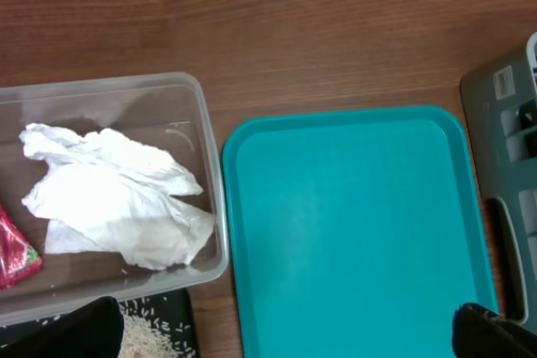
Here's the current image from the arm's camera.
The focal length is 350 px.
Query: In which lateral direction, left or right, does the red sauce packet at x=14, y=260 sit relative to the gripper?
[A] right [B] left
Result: [B]
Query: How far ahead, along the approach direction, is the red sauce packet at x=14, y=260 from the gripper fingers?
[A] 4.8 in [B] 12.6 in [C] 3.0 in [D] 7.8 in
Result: [D]
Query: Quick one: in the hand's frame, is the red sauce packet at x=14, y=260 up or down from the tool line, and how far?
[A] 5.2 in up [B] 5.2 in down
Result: [B]
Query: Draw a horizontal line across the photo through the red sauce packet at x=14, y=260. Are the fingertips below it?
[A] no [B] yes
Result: [B]
